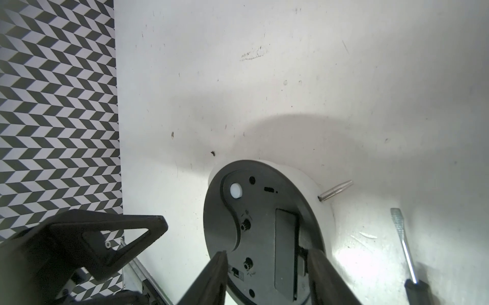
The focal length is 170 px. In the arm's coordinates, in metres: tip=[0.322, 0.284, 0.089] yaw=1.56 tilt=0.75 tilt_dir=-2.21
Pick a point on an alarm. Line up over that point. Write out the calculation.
Alarm: pixel (264, 224)
Where the gripper would land: (273, 236)
Error right in the picture ≈ -0.007 m
Error up in the picture ≈ 0.006 m
Picture right, in the arm's axes = (cos(yaw), sin(yaw)) = (cos(1.56), sin(1.56)) = (0.011, 1.000)
Picture up, in the arm's axes = (-sin(yaw), cos(yaw)) = (-1.000, 0.011)
Move = error right * picture right + error up * picture up = -0.007 * (0.011, 1.000) + 0.006 * (-1.000, 0.011) = (-0.006, -0.007) m
Goal = tip + move = (0.322, 0.284) + (-0.006, -0.007) = (0.316, 0.277) m
Length of the move = sqrt((-0.006)^2 + (-0.007)^2) = 0.009 m
Lined up before moving (within 0.02 m)? 0.009 < 0.02, so yes
